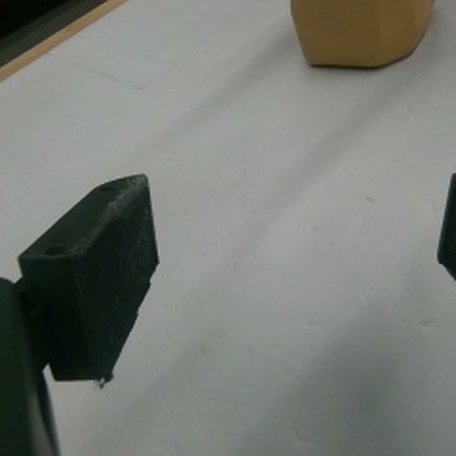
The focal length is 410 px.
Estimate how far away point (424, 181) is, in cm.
16.6
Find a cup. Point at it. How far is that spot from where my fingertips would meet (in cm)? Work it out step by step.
Where the fingertips would meet: pixel (295, 210), depth ≈ 10.8 cm
Cup: pixel (361, 29), depth ≈ 20.3 cm
Forward = object depth - fingertip depth = 20.3 - 10.8 = 9.5 cm
Right of the fingertips ≈ 3.7 cm
Down from the fingertips ≈ -9.4 cm
Straight-line distance = √(forward² + right² + down²) = √(9.5² + 3.7² + (-9.4)²) = 13.9 cm
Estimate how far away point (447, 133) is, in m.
0.18
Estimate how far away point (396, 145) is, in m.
0.18
